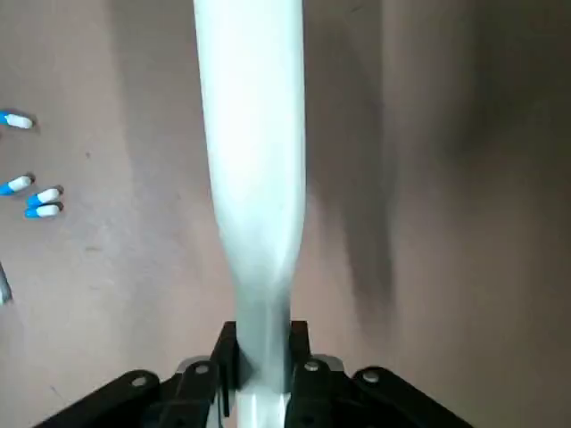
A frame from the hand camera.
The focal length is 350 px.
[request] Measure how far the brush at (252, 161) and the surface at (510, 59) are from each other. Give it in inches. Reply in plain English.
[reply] My estimate is 7.9 inches.
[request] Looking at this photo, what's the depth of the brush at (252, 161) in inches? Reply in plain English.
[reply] That's 4.1 inches.
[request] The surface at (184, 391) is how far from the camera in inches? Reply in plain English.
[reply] I'd estimate 3.7 inches.
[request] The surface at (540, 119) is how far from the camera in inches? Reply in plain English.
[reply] Close to 8.7 inches.
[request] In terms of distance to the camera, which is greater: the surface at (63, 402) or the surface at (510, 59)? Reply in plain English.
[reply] The surface at (63, 402) is more distant.
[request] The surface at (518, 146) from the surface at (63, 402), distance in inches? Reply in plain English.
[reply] Roughly 15.2 inches.
